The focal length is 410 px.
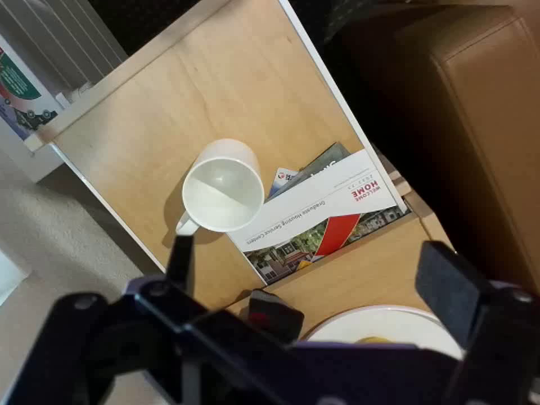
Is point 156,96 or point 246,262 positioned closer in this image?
point 156,96

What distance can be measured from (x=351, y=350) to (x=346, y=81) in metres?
1.194

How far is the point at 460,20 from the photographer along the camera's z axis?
53.2 cm

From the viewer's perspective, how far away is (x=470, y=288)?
0.437 ft

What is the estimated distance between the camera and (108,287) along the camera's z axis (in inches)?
26.43

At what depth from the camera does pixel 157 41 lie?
0.481 metres

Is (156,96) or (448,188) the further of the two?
(448,188)

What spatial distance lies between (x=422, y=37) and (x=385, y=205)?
9.01 inches

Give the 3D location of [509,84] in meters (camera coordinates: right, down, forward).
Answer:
(0.293, -0.146, 0.538)

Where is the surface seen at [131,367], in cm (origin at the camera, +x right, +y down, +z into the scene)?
(-3.8, 4.6, 11.1)

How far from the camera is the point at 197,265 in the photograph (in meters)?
0.615

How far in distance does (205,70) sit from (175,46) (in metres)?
0.044

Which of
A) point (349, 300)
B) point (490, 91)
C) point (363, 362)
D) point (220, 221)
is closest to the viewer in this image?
point (363, 362)

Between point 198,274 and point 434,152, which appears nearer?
point 198,274

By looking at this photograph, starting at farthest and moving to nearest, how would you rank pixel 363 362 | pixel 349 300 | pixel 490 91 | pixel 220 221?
pixel 349 300, pixel 490 91, pixel 220 221, pixel 363 362

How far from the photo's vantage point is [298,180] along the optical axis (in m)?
0.562

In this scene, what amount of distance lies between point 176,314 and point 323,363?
3.8 centimetres

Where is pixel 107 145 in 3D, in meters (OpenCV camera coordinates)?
(-0.215, -0.075, 0.532)

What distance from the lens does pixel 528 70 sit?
0.532m

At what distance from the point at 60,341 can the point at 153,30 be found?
3.943ft

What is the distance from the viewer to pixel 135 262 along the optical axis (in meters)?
0.780

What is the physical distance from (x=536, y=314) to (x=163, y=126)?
0.478m

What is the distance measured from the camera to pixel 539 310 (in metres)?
0.117
